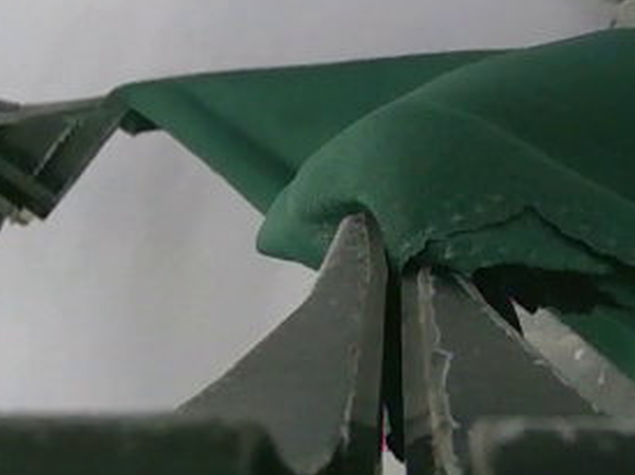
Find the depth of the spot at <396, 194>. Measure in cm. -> about 14.5 centimetres
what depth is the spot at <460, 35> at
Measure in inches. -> about 39.9 inches
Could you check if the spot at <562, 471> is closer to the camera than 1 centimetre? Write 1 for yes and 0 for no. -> 0
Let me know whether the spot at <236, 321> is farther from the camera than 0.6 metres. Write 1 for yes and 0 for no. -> 1
